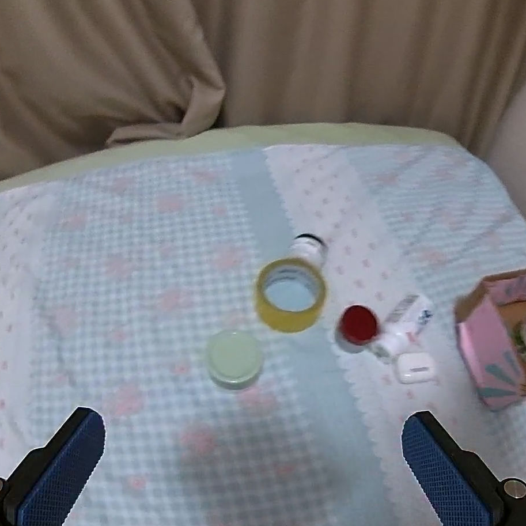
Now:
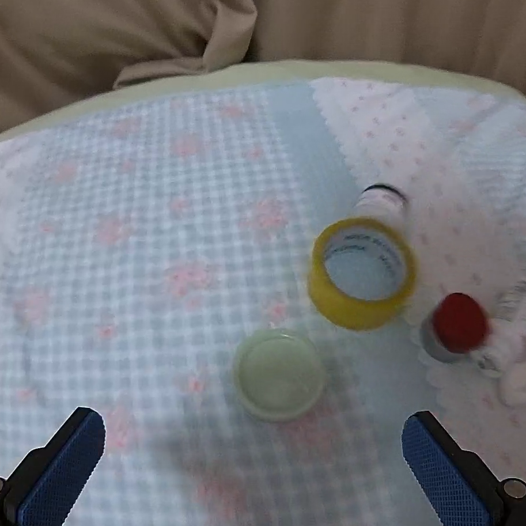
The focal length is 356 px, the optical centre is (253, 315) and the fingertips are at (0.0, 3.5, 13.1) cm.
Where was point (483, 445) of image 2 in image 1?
[382, 408]
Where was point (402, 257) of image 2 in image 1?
[318, 283]
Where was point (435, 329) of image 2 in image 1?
[341, 330]
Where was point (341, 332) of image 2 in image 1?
[277, 334]
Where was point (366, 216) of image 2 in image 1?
[294, 257]
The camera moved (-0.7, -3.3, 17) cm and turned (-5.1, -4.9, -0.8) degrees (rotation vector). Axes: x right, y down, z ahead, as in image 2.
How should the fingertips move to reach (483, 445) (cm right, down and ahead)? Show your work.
Match in image 1: (382, 408)
Lens distortion: too large to triangulate
Depth by eye ≈ 25.7 cm
Right of the camera ≈ 20.8 cm
Down from the camera ≈ 11.7 cm
Offset = (right, down, depth) − fingertips = (20.8, 11.7, 25.7) − (0.0, 3.5, 13.1) = (20.8, 8.2, 12.6) cm
Is that point where the fingertips would close? no
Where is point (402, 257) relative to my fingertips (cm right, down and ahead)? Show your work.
Match in image 1: (318, 283)
Lens distortion: too large to triangulate
Depth by eye ≈ 30.8 cm
Right of the camera ≈ 13.9 cm
Down from the camera ≈ -5.5 cm
Offset = (right, down, depth) − fingertips = (13.9, -5.5, 30.8) − (0.0, 3.5, 13.1) = (13.9, -9.0, 17.7) cm
Is that point where the fingertips would close? no
